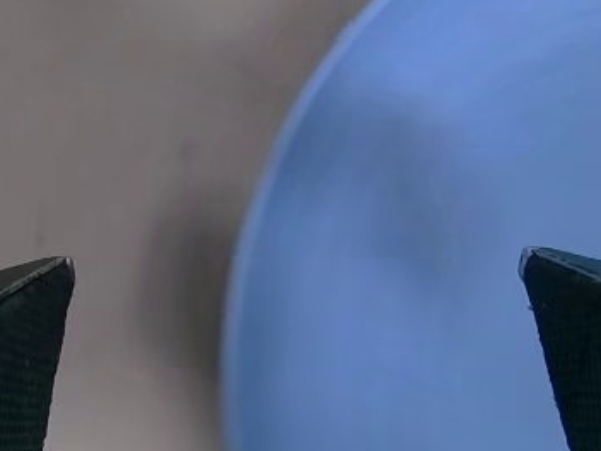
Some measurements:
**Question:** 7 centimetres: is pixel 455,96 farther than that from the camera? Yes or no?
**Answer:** Yes.

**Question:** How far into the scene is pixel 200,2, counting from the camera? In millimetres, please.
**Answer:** Roughly 146 millimetres.

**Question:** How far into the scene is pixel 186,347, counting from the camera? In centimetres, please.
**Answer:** Roughly 12.3 centimetres.

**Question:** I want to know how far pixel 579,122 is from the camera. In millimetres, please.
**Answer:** Roughly 141 millimetres.

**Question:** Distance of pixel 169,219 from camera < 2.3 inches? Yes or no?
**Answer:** No.

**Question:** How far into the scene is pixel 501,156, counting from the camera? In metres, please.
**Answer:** Roughly 0.137 metres.

